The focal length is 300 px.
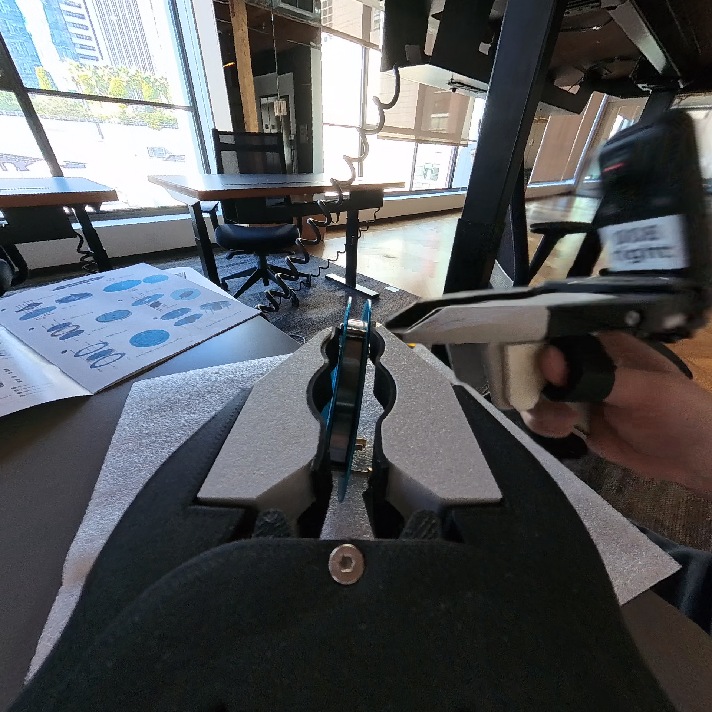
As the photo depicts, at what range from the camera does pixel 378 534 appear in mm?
175

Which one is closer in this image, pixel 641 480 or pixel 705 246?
pixel 705 246

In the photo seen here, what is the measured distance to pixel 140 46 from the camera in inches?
94.50

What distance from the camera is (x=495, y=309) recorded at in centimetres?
13.9

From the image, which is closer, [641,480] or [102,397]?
[102,397]

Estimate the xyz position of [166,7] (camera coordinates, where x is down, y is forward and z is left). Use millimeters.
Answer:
(-2808, 2410, 1528)

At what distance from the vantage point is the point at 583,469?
1.06 metres

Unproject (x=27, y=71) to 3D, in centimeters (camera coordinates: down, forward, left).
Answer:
(-198.6, 208.2, 228.6)

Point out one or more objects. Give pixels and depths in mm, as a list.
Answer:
- foam sheet (161, 401): 264 mm
- disc (348, 389): 136 mm

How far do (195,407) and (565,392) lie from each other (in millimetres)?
268

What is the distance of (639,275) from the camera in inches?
7.16

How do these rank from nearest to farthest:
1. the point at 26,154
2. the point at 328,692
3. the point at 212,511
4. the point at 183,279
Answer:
the point at 328,692, the point at 212,511, the point at 183,279, the point at 26,154

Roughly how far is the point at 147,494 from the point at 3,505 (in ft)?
0.73

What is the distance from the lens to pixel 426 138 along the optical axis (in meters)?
4.64

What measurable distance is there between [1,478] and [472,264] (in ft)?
2.07

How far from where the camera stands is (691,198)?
0.15 metres

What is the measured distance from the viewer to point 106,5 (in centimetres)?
219.5

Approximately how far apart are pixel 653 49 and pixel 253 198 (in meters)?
1.27
